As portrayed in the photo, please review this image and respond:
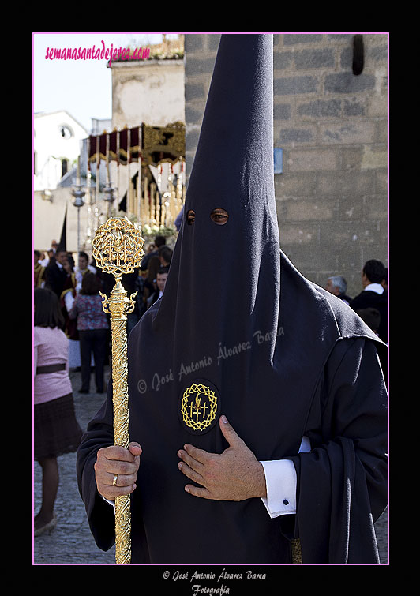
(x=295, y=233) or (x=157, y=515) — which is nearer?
(x=157, y=515)

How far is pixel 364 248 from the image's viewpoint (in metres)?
7.14

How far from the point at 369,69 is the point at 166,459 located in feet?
18.9

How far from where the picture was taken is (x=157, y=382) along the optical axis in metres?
2.24

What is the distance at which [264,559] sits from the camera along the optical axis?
211 cm

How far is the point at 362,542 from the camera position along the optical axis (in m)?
2.05

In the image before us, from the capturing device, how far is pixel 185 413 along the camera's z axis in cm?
215

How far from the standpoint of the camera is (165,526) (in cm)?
220

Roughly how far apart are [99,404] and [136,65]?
10.4 m

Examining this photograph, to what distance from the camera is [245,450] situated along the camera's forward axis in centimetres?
203

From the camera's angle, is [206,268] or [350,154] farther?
[350,154]

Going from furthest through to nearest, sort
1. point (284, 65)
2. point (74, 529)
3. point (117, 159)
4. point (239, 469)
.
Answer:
point (117, 159)
point (284, 65)
point (74, 529)
point (239, 469)

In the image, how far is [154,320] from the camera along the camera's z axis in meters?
2.31

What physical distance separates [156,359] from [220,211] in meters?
0.53

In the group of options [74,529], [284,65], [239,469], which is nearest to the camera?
[239,469]

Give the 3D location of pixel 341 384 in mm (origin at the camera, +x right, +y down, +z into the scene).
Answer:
(390, 255, 2082)

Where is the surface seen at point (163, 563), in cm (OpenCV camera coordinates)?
(-14, 83, 220)

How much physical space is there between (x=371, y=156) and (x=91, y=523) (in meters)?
5.60

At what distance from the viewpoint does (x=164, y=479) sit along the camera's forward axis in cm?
220

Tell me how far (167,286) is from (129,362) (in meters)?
0.31

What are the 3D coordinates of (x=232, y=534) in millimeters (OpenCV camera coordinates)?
(67, 707, 2094)

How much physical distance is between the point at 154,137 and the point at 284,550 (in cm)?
1195
